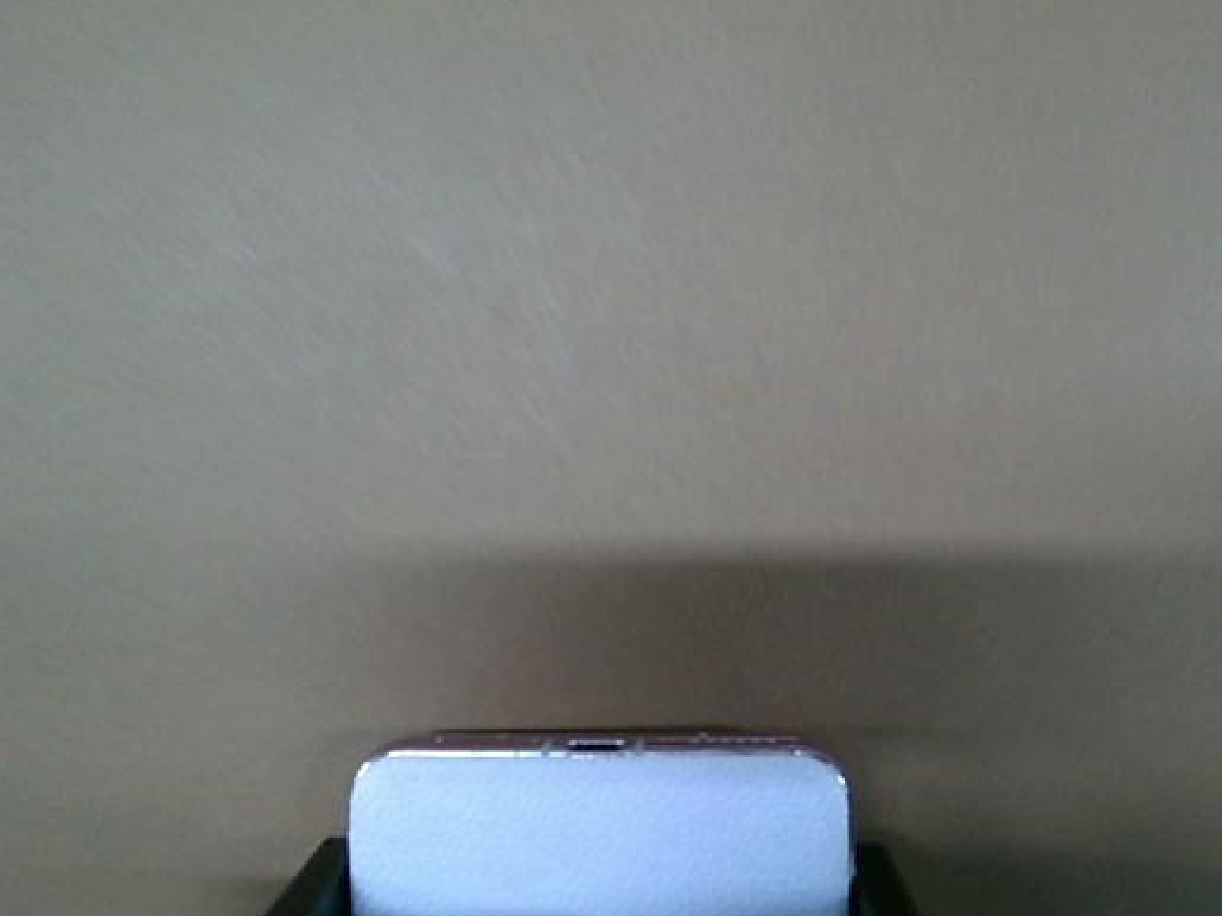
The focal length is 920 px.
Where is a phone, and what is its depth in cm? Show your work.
Pixel: (594, 907)
Opposite edges: (354, 907), (848, 907)
Span in the image = 848 − 354 = 494 px
Real span ≈ 7.0 cm
Depth = focal length × real span ÷ span in the image = 920 × 7.0 ÷ 494 = 13.0 cm
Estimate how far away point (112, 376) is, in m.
0.149
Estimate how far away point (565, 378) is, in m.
0.150
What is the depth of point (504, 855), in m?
0.130
